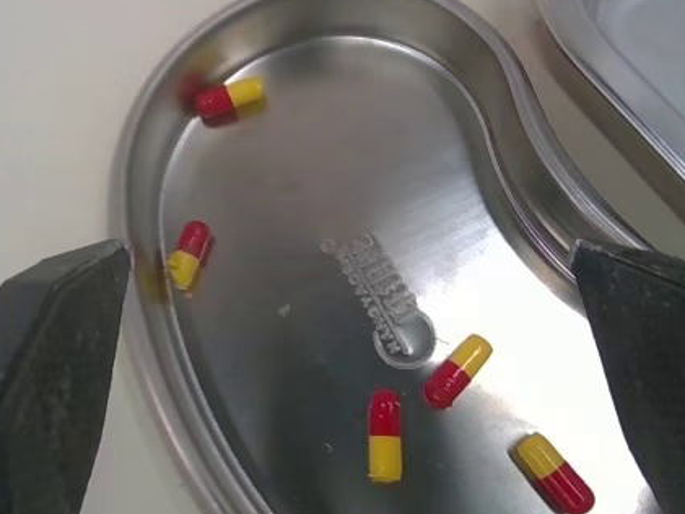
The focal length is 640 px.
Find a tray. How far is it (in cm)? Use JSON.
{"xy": [399, 150], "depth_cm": 18.7}
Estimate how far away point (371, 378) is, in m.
0.16
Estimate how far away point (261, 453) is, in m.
0.15
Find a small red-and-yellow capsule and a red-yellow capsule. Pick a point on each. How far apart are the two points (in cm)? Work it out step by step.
Small red-and-yellow capsule: at (565, 488), depth ≈ 13.7 cm
Red-yellow capsule: at (186, 261), depth ≈ 16.9 cm
Gap across the image ≈ 9.9 cm
Depth gap = 16.9 - 13.7 = 3.2 cm
Distance = √(gap across the image² + depth gap²) = √(9.9² + 3.2²) = 10.4 cm
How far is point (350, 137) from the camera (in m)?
0.19
